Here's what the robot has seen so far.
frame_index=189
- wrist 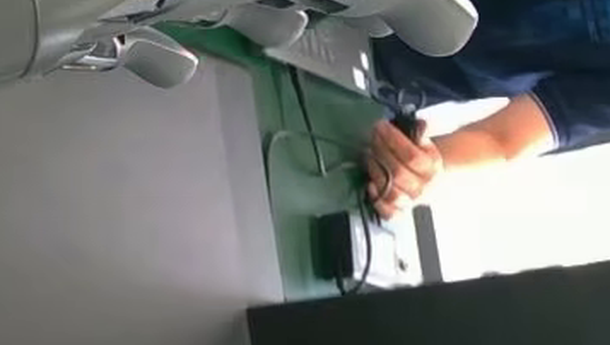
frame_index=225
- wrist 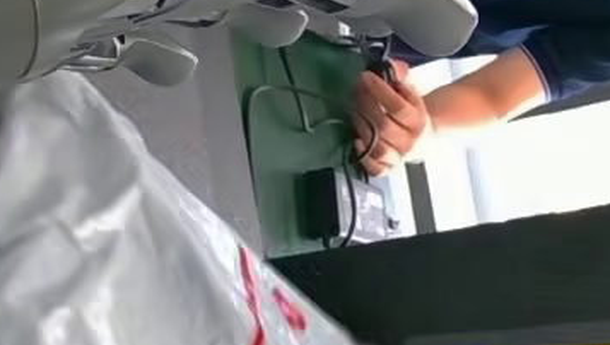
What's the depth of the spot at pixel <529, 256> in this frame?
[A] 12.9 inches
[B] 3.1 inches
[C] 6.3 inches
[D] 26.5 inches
[A] 12.9 inches
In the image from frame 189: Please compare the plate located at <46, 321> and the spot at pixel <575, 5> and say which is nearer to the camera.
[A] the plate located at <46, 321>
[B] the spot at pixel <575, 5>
[A] the plate located at <46, 321>
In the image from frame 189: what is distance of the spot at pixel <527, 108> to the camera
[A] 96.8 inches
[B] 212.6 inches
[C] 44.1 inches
[C] 44.1 inches
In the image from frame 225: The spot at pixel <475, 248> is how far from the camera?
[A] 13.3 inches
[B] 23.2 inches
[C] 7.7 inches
[A] 13.3 inches
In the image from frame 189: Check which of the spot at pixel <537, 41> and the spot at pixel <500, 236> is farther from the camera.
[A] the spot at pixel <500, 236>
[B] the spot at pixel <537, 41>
[A] the spot at pixel <500, 236>
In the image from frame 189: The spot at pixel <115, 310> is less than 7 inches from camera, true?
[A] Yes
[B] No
[B] No
